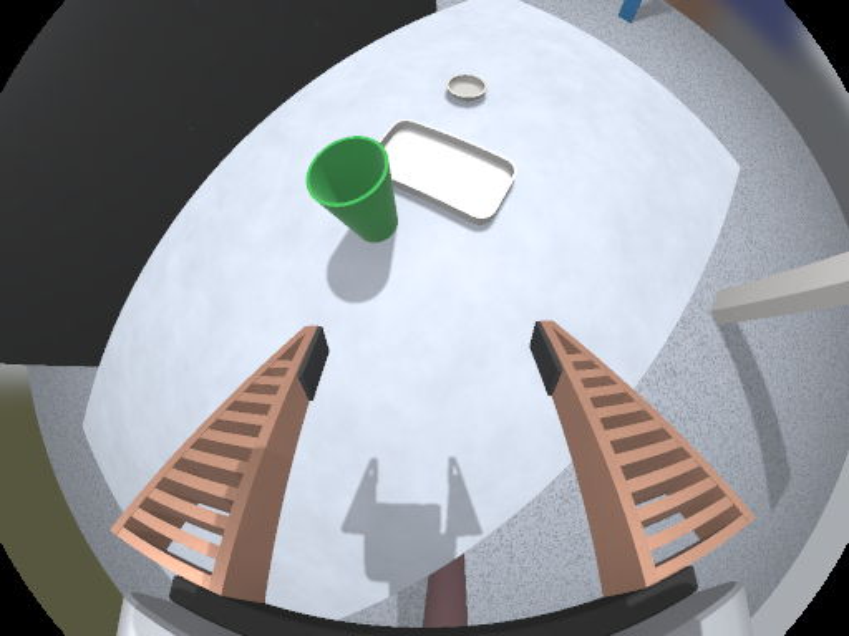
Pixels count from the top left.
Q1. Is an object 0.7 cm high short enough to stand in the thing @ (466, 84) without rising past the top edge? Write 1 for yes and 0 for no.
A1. 1

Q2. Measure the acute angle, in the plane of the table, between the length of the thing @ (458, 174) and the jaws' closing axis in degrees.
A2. approx. 32°

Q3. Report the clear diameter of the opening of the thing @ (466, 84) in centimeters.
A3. approx. 5.0 cm

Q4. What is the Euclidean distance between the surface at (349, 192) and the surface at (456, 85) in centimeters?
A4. approx. 24.6 cm

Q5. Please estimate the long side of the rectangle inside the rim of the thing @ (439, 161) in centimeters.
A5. approx. 16.0 cm

